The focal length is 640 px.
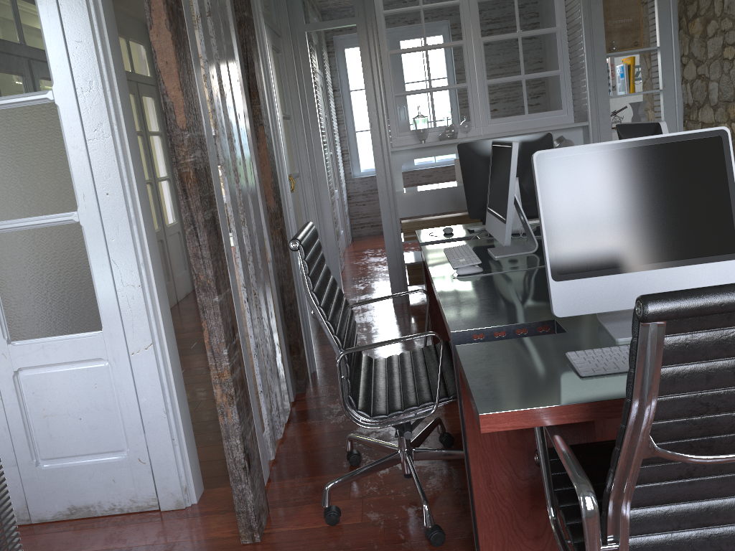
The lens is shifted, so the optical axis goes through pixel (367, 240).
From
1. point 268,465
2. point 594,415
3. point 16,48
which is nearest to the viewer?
point 594,415

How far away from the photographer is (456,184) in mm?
5010

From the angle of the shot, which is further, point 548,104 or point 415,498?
point 548,104

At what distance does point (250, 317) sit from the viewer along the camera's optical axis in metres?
2.61

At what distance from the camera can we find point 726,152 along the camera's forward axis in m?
1.56

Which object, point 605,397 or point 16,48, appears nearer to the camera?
point 605,397

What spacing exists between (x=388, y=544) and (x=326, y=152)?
4.68 m

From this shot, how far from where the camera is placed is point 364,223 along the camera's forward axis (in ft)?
28.5

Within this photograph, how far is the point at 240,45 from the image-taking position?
3.15 meters

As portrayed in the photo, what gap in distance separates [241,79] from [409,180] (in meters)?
5.68

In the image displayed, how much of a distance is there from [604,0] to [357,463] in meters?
3.88

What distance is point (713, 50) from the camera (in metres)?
4.18

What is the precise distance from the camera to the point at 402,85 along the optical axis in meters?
5.07

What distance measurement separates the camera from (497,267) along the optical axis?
2.53m

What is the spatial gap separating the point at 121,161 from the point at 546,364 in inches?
63.1

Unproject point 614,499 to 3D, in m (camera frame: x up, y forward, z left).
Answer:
(-0.45, 1.09, -0.43)

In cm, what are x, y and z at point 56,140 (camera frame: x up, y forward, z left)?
(35, 225, 110)

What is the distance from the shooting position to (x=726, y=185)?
1559mm

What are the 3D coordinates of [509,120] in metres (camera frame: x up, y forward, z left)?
(0.96, 5.08, -1.14)

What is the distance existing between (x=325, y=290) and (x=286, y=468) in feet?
2.99

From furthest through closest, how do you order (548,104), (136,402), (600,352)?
(548,104), (136,402), (600,352)

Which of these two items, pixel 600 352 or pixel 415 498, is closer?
pixel 600 352

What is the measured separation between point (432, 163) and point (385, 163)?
3.98m
